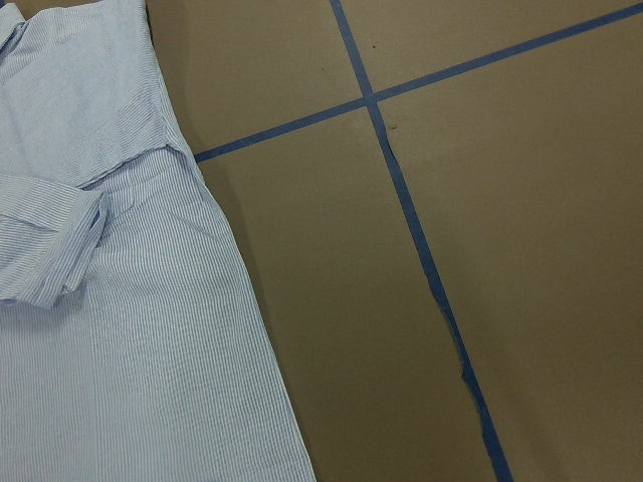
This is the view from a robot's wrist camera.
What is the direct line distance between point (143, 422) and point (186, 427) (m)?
0.037
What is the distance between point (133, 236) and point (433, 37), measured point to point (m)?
0.339
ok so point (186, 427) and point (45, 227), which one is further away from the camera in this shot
point (45, 227)
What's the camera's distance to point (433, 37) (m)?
0.442
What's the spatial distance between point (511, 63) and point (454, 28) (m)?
0.066
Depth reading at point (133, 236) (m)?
0.429
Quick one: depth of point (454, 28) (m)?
0.441
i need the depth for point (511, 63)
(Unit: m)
0.416
